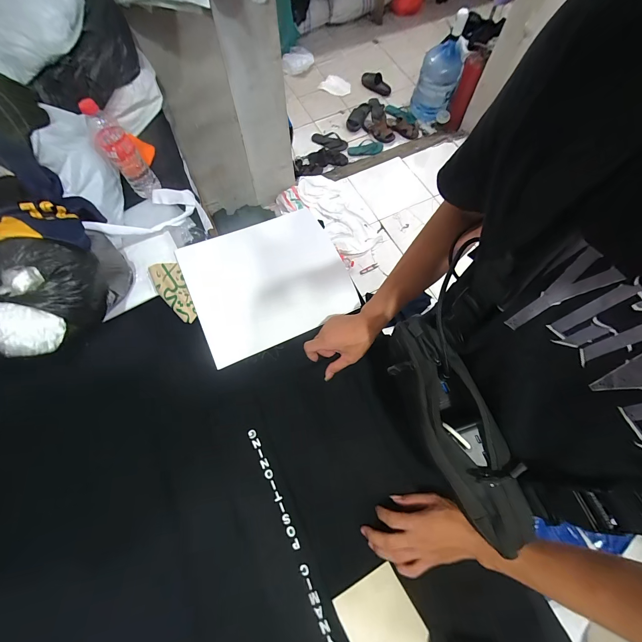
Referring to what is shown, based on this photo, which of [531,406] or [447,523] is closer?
[531,406]

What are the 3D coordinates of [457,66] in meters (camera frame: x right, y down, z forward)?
(0.848, -1.580, 1.819)

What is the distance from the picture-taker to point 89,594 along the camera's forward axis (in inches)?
21.91

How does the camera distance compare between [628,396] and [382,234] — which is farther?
[382,234]

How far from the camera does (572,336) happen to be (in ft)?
0.663

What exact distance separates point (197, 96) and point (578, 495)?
1381mm

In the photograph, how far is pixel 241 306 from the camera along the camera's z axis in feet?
2.049

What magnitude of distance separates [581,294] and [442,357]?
5.52 inches

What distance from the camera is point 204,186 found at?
137.4cm

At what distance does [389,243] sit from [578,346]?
1.510 metres

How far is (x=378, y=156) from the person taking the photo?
1.891m

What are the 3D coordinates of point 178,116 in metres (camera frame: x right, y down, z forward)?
(-0.517, -0.745, 1.066)

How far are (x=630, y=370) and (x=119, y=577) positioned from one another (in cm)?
86.0

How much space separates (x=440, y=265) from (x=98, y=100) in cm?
89.1

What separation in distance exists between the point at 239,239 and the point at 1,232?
0.369 meters

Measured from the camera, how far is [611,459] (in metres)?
0.202

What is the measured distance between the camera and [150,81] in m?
0.807

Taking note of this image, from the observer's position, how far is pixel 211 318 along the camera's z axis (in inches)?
23.98

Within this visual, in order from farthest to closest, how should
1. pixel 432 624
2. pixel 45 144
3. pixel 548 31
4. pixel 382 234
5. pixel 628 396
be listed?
pixel 382 234
pixel 45 144
pixel 432 624
pixel 548 31
pixel 628 396

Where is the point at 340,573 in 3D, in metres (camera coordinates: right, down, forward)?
(0.031, 0.398, 0.461)

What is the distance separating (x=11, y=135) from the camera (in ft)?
1.820

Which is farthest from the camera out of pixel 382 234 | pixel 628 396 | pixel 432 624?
pixel 382 234
